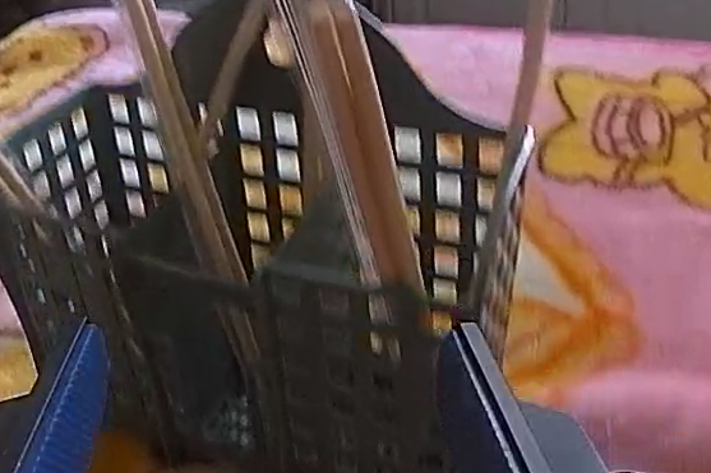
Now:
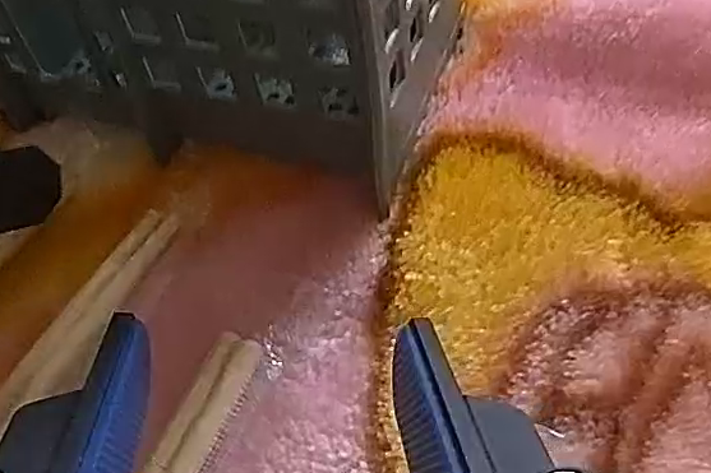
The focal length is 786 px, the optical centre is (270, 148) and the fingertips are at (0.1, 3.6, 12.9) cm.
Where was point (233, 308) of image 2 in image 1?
out of view
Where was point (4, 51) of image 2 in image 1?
[176, 416]
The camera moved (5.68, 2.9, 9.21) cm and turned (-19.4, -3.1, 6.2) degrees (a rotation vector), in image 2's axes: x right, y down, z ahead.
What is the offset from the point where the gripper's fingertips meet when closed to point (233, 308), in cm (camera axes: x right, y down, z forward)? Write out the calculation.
Match in image 1: out of view, so can't triangulate
Estimated depth ≈ 16.0 cm
Right of the camera = (x - centre x) * depth / focal length = (233 - 270) * 16.0 / 786 = -0.8 cm
Down from the camera = (y - centre y) * depth / focal length = (308 - 148) * 16.0 / 786 = 3.3 cm
From the fingertips = (right, down, depth) - fingertips = (-0.8, 3.3, 16.0) - (0.1, 3.6, 12.9) = (-0.9, -0.3, 3.1) cm
Between the fingers? no
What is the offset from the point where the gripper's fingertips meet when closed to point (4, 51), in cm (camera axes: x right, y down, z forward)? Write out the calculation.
Match in image 1: (176, 416)
Lens distortion: small
Without the rotation = (176, 416) rotated by (19.4, 3.1, -6.2) degrees = (237, 146)
Parallax in x = 237 - 4 = 233 px
Pixels from centre = 237 - 270 = -33 px
Depth = (focal length * move right - pixels from centre * move ahead) / parallax = (786 * 5.68 - (-33) * 9.21) / 233 = (4464.48 - (-303.93)) / 233 = 4768.41 / 233 = 20.5 cm
Right of the camera ≈ -7.2 cm
Down from the camera ≈ -2.6 cm
From the fingertips = (right, down, depth) - fingertips = (-7.2, -2.6, 20.5) - (0.1, 3.6, 12.9) = (-7.3, -6.2, 7.6) cm
Between the fingers? no
